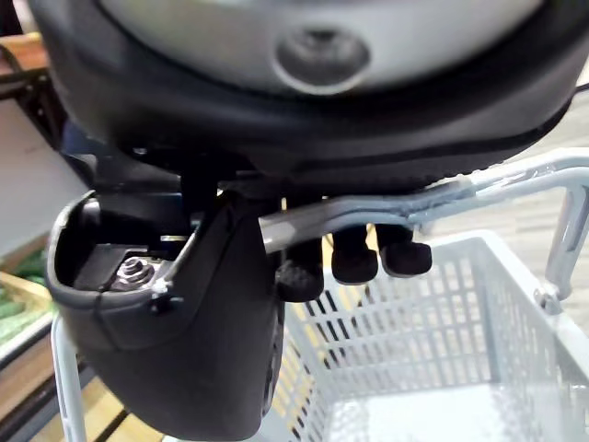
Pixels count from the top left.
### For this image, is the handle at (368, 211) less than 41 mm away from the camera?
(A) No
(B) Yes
A

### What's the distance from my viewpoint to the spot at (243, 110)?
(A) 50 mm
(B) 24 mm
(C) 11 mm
A

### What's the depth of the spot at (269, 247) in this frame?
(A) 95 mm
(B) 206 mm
A

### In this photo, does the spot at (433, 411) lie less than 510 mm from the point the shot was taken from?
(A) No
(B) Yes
B

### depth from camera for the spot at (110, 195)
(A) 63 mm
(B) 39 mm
A

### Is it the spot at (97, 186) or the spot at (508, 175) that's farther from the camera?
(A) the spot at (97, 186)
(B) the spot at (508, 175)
B

